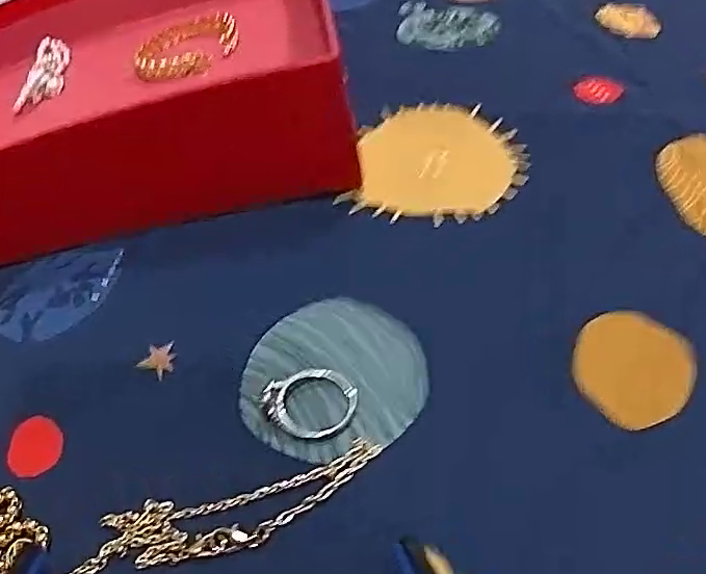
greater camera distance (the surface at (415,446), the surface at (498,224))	the surface at (498,224)
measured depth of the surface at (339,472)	5.9in
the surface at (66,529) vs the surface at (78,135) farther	the surface at (78,135)
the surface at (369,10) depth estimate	13.0in
